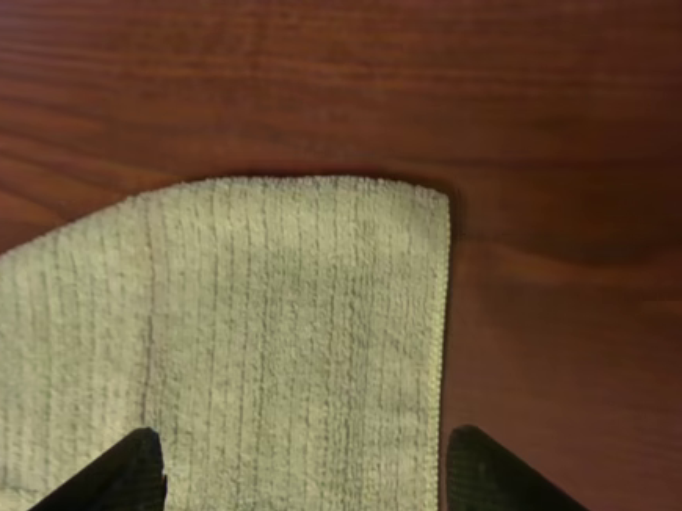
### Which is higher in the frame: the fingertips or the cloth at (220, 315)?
the cloth at (220, 315)

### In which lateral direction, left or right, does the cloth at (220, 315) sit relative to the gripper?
left

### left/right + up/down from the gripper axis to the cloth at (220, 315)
left by 3.4 cm, then down by 3.4 cm

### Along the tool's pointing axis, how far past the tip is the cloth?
12.1 cm

